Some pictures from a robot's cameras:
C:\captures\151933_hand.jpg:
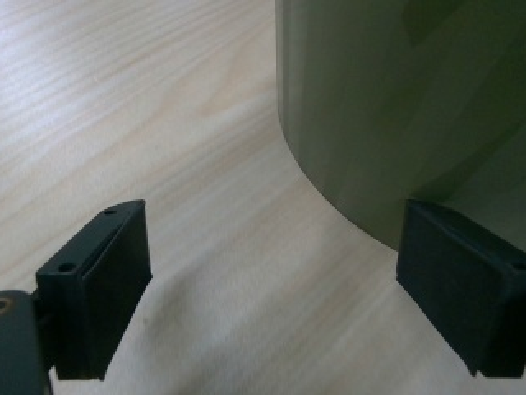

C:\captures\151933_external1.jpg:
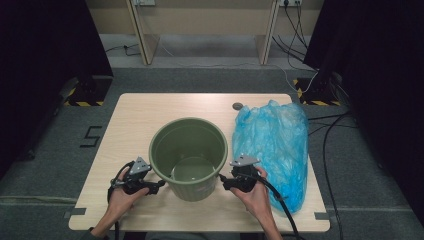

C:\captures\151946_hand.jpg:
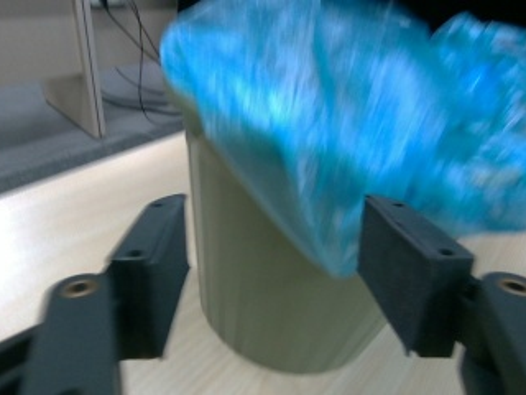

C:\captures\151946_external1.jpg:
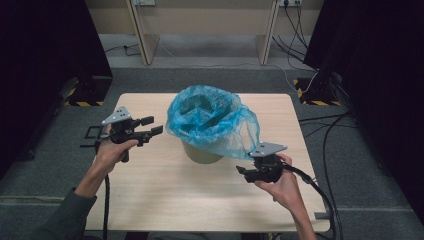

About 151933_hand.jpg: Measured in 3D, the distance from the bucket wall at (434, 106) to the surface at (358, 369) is 78 mm.
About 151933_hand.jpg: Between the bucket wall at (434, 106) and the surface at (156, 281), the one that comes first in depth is the bucket wall at (434, 106).
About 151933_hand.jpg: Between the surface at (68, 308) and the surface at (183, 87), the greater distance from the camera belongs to the surface at (183, 87).
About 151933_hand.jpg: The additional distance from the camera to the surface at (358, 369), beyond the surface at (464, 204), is 26 mm.
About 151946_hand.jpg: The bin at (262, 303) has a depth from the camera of 219 mm.
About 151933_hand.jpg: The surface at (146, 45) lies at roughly 184 mm from the camera.
